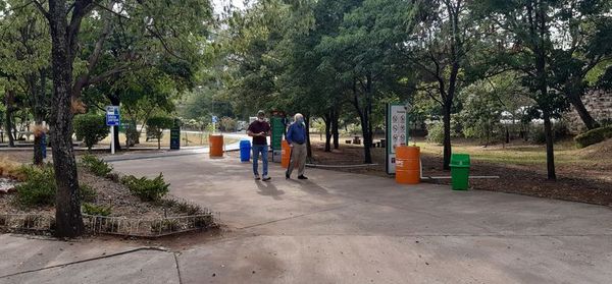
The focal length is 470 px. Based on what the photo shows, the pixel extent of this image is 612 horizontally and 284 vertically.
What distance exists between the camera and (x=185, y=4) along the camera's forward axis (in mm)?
7727

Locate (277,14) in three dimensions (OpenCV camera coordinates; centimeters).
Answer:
(-55, -251, 932)

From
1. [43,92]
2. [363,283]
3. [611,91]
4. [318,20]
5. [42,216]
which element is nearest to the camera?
[363,283]

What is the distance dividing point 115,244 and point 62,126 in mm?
1484

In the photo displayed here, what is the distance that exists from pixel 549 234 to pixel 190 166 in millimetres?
11885

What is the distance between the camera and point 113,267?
181 inches

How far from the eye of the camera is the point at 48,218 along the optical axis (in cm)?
592

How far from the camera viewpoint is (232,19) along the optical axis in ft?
29.9

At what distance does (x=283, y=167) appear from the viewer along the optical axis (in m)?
15.6

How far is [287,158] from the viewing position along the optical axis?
1568cm

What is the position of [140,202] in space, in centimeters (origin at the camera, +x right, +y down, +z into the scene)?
(-284, 103, 810)

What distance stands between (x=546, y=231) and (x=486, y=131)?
1150 inches

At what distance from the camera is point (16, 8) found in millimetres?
8031

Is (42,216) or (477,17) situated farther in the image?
(477,17)

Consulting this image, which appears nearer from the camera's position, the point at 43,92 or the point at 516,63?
the point at 516,63

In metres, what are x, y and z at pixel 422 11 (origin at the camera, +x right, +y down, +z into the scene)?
(3.18, -3.56, 12.88)

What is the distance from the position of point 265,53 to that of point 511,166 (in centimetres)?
1294

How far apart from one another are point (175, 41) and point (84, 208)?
3.84 meters

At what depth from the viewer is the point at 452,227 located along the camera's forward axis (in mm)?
6559

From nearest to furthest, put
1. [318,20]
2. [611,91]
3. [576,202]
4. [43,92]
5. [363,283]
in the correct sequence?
1. [363,283]
2. [576,202]
3. [611,91]
4. [43,92]
5. [318,20]

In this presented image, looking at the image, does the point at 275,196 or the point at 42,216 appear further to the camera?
the point at 275,196

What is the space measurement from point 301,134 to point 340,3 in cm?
678

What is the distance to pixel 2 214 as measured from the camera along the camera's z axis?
245 inches
